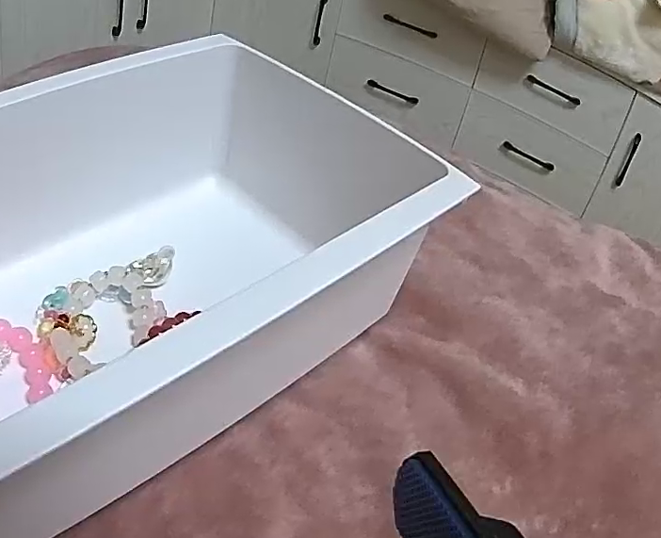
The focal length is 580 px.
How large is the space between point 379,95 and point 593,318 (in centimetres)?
112.7

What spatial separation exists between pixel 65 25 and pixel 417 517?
116.0 cm

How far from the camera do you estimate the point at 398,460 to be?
0.856 feet

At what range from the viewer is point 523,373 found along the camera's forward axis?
31.3cm

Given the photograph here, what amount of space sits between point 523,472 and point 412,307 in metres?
0.11

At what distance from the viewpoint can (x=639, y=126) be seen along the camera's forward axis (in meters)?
1.14

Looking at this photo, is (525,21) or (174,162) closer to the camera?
(174,162)

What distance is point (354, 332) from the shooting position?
0.981 feet

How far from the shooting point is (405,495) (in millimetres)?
104

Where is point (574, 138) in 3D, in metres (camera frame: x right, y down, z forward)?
(0.575, -0.292, 1.223)

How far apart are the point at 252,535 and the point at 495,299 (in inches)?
8.24

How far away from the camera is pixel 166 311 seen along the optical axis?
29.1 cm

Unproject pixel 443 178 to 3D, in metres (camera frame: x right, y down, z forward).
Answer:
(0.054, -0.041, 0.263)

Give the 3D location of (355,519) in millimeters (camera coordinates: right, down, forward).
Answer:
(15, 106, 233)

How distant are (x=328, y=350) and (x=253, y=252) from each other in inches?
3.45

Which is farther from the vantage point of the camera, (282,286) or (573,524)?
(573,524)

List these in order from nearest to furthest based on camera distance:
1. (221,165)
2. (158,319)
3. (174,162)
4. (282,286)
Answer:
1. (282,286)
2. (158,319)
3. (174,162)
4. (221,165)

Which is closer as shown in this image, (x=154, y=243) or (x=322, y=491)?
(x=322, y=491)

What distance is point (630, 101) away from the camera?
1.12 metres

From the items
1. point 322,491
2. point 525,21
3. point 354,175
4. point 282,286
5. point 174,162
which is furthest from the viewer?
point 525,21

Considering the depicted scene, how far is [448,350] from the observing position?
0.32m

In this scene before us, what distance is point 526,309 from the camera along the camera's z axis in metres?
0.35

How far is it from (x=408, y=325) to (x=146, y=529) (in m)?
0.18
